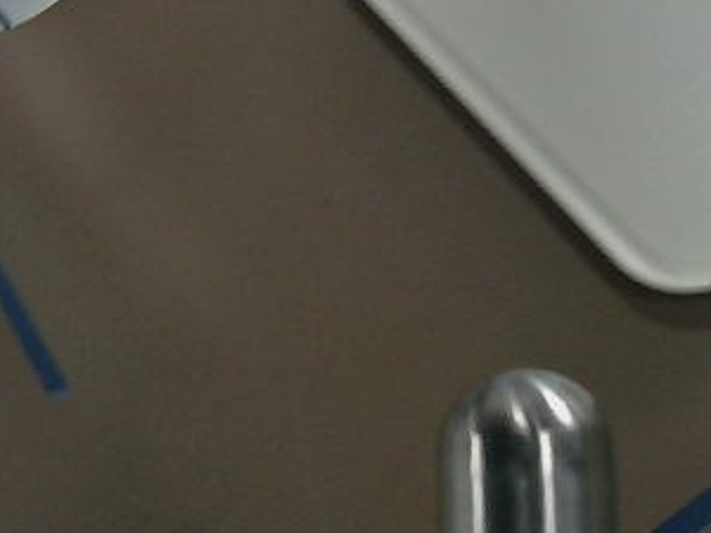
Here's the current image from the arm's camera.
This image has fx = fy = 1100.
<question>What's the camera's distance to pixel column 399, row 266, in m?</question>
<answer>0.436 m</answer>
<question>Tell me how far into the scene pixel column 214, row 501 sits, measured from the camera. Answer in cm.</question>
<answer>43.5 cm</answer>
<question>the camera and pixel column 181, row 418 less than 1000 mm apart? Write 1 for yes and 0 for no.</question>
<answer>1</answer>
